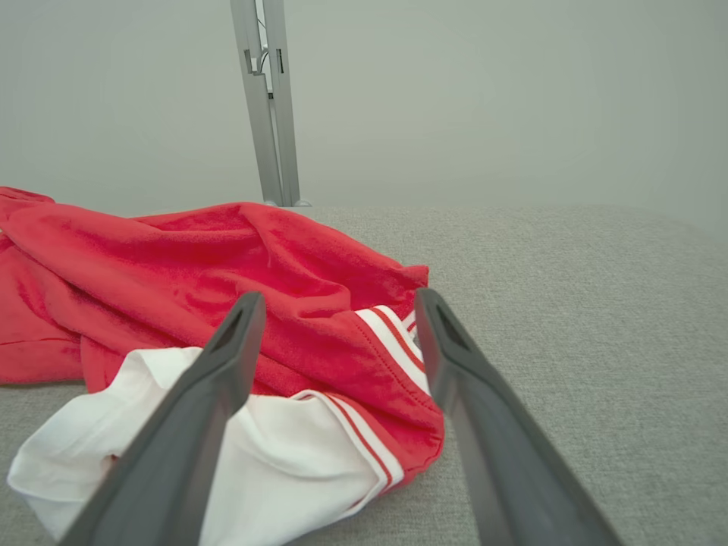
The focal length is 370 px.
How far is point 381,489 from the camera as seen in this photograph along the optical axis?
0.14m

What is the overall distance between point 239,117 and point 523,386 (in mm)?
622

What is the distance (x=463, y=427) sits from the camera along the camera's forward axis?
0.08 meters

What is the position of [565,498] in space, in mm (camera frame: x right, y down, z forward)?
(30, 34, 59)

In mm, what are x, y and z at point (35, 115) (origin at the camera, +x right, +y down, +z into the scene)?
(-614, -296, 625)

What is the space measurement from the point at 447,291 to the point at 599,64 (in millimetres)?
557

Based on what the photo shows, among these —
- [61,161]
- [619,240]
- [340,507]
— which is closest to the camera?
[340,507]

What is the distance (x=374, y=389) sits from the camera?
187mm

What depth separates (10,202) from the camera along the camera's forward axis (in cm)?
31.6

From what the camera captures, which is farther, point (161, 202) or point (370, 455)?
point (161, 202)

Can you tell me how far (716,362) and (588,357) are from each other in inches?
3.31

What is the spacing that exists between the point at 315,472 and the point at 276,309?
0.282 ft

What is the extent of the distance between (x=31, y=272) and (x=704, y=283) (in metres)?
0.56

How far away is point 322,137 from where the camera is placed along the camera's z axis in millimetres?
669

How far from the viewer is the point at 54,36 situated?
55.3cm

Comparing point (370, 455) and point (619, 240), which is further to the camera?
point (619, 240)

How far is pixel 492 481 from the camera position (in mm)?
65

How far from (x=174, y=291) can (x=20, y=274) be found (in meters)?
0.15

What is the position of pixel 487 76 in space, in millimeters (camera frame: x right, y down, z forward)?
(198, -316, 619)

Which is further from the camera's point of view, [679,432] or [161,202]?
[161,202]

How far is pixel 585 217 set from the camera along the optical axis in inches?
16.86

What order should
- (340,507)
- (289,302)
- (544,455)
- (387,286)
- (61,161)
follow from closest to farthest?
(544,455) < (340,507) < (289,302) < (387,286) < (61,161)

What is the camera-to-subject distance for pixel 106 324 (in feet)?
0.75
